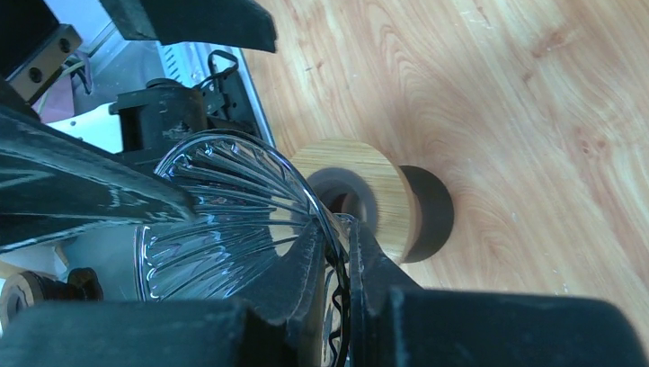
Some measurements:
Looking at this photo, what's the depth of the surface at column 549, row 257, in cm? Maybe 30.4 cm.
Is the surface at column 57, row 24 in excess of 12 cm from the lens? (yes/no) Yes
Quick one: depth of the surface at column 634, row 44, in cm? 28.0 cm or so.
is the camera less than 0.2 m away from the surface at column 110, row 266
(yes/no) No
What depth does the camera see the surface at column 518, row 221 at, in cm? Approximately 31.7 cm.
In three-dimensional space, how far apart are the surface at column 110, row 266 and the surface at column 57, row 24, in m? Approximately 0.518 m.
